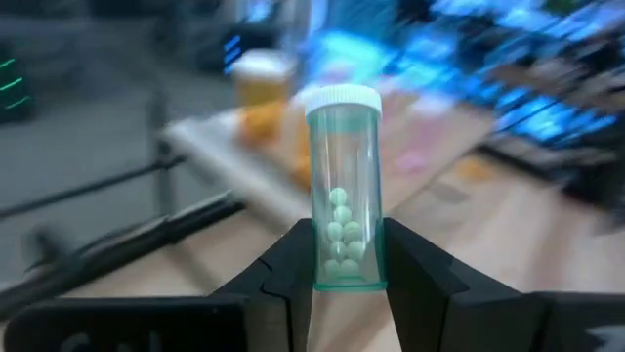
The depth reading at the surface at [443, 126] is 0.384 m.
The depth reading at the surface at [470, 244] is 0.434 m.
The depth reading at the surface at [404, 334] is 0.081 m.
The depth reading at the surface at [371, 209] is 0.098 m.
